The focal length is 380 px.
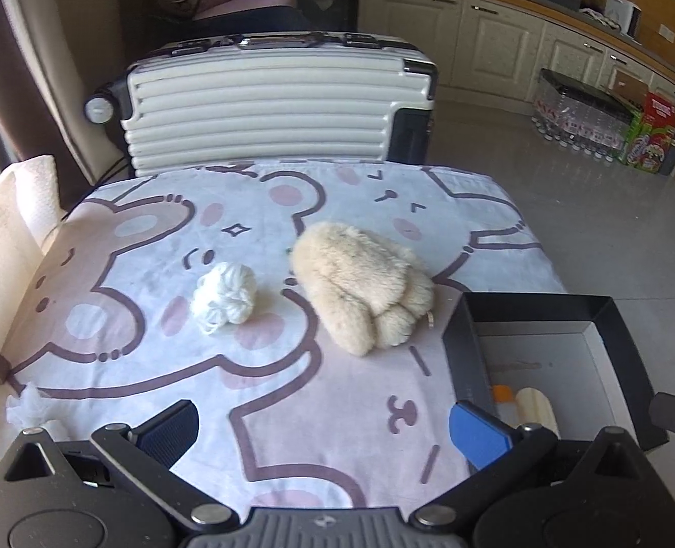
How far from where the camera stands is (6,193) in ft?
1.177

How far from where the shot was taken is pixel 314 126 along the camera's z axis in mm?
561

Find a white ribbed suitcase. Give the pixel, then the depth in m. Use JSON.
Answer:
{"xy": [263, 106], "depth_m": 0.526}

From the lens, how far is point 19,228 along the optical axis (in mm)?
391

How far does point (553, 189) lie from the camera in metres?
0.996

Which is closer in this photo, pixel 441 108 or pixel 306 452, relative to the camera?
pixel 306 452

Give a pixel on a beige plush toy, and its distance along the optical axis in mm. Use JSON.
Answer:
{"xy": [366, 284], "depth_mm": 348}

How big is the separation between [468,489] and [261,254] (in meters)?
0.411

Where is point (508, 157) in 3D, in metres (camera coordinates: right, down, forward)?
(0.547, -0.387, 1.101)

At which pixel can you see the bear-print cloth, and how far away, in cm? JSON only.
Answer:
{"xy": [121, 330], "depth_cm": 36.6}

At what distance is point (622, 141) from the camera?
46.26 inches

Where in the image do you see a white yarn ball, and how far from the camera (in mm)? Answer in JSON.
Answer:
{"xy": [225, 295], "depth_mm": 354}

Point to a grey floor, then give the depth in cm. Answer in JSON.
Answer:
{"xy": [495, 198], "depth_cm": 57.7}

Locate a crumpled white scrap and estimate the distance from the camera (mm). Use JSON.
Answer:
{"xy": [27, 404], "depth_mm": 252}

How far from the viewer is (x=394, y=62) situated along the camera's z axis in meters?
0.497

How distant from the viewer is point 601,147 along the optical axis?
1213 millimetres

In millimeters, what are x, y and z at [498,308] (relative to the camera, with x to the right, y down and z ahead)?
(159, 31, 352)

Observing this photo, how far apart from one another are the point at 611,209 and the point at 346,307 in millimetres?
1102

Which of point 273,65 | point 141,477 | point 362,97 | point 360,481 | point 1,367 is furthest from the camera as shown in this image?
point 362,97

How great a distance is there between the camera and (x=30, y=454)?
0.210 ft

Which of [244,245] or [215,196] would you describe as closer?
[244,245]

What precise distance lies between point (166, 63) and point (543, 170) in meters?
1.091

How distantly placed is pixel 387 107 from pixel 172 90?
1.059ft
